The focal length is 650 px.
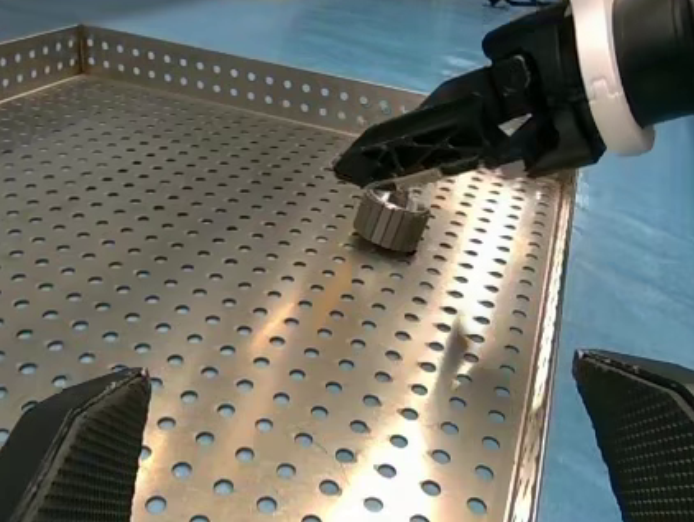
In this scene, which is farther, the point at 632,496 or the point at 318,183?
the point at 318,183

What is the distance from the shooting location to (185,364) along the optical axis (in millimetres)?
243

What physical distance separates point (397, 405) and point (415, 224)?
0.365ft

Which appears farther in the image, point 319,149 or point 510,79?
point 319,149

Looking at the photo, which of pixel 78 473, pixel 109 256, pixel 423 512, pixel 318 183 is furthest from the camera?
pixel 318 183

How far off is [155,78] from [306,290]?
279 millimetres

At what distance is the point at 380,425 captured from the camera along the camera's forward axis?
0.227 meters

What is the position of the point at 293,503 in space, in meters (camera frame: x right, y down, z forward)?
(-0.017, 0.075, 0.196)

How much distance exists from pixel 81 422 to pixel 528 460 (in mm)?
166

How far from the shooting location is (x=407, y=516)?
196mm

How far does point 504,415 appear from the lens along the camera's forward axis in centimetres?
23.9

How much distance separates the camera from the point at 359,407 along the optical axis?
23.4 centimetres

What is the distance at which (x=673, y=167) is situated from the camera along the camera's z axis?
0.505 m

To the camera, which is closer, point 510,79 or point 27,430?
point 27,430

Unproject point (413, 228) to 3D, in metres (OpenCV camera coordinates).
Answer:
(0.032, -0.016, 0.322)

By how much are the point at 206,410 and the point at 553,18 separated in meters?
0.185

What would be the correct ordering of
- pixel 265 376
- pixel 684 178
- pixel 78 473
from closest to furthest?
pixel 78 473, pixel 265 376, pixel 684 178

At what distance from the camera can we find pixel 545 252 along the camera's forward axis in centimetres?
34.6

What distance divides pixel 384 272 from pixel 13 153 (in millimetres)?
233

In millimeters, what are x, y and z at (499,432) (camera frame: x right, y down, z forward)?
(54, 61, 231)

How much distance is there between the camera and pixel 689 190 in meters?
0.468

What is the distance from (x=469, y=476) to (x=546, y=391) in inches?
1.49

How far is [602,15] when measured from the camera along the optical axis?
22.5 cm
